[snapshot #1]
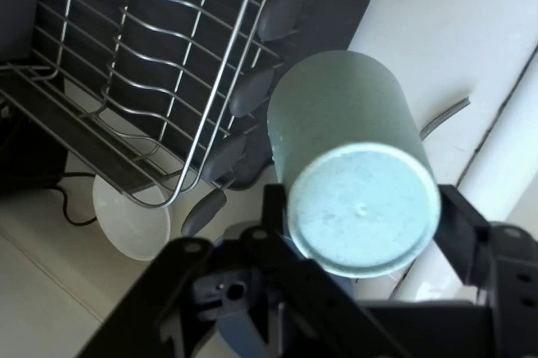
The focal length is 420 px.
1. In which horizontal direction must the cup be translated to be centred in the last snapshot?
left
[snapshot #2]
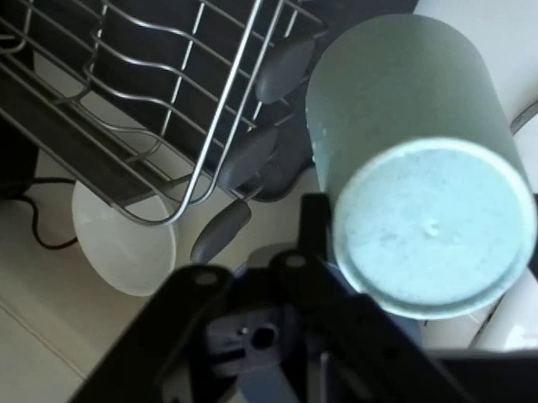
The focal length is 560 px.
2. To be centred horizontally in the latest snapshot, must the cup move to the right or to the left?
left
